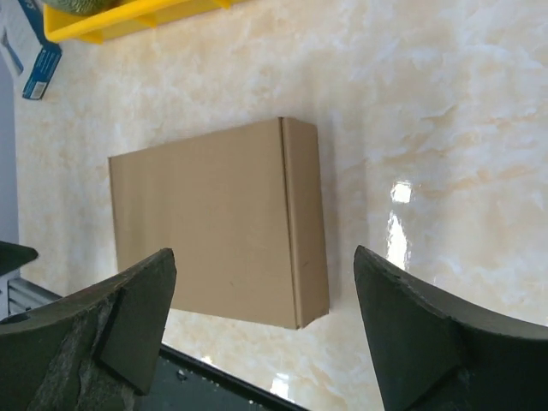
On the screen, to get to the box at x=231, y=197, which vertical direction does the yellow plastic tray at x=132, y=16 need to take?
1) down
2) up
1
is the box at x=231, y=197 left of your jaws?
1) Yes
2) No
1
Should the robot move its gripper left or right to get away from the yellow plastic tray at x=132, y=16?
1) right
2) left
1
